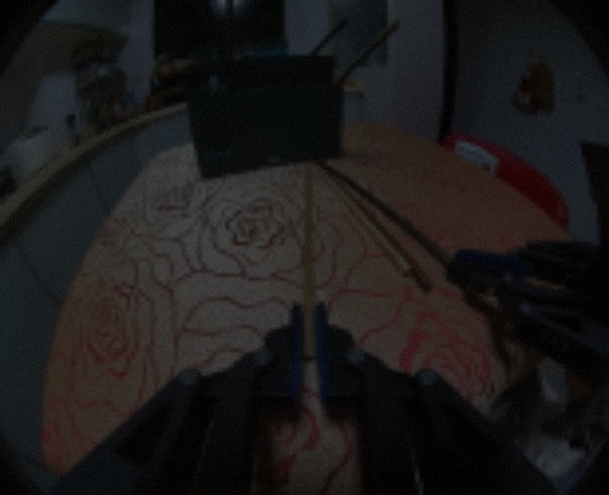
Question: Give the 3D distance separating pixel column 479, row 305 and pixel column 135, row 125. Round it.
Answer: 135 centimetres

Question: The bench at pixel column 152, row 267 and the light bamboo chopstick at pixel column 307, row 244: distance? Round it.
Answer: 13 centimetres

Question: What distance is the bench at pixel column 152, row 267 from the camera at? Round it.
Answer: 16 centimetres

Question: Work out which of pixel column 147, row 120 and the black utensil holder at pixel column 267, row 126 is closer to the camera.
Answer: the black utensil holder at pixel column 267, row 126

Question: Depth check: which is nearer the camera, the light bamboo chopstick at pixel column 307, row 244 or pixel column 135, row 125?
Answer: the light bamboo chopstick at pixel column 307, row 244

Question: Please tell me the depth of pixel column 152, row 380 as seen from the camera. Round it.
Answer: 10 centimetres

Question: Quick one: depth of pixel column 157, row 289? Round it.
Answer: 15 centimetres

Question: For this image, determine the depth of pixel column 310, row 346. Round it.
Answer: 11 centimetres

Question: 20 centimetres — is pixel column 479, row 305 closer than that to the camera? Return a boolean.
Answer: true

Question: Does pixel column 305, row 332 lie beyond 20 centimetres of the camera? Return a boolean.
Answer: false

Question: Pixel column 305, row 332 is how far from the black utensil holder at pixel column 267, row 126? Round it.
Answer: 26 centimetres

